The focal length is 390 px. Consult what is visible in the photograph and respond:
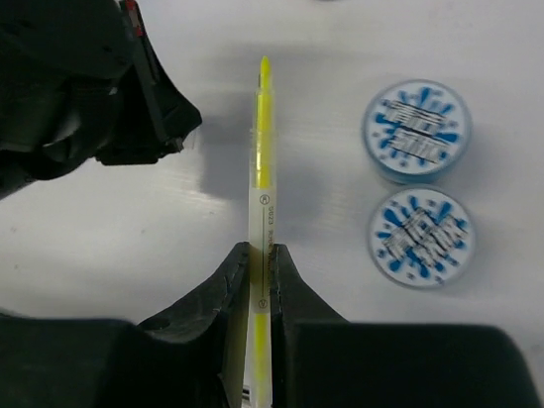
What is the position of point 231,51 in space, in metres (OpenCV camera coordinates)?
(-0.037, -0.140, 0.358)

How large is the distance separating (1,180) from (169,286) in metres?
0.200

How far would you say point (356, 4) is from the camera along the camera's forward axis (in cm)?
32.7

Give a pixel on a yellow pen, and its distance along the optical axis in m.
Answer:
[263,166], 0.138 m

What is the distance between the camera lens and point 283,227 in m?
0.324

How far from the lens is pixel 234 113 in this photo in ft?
1.147

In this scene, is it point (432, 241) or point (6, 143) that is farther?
point (432, 241)

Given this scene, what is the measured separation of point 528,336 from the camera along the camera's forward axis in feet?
0.865

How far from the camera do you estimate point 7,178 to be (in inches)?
6.82

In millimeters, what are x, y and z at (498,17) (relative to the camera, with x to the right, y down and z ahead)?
(174, -143, 292)

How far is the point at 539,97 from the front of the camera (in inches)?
10.93

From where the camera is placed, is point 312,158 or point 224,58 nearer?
point 312,158

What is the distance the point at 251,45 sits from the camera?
13.88 inches

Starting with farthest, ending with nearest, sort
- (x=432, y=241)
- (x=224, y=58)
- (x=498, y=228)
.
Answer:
(x=224, y=58) → (x=498, y=228) → (x=432, y=241)

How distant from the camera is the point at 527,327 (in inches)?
10.41

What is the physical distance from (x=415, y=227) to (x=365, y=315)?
0.328 ft

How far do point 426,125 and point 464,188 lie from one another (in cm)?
8.1

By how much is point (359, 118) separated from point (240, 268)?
0.235 metres
